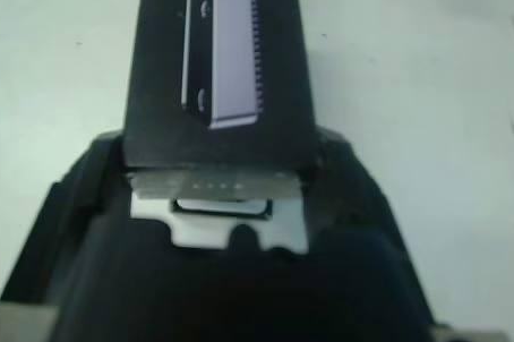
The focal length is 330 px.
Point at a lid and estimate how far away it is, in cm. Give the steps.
Location: (220, 35)
Edge pixels: (135, 48), (305, 48)
Span in the image = 305 - 135 = 170 px
Physical span ≈ 5.3 cm
Distance from the camera = focal length × physical span / span in the image = 330 × 5.3 / 170 = 10.3 cm
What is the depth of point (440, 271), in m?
0.168
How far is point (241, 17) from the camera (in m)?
0.109
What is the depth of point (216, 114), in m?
0.096
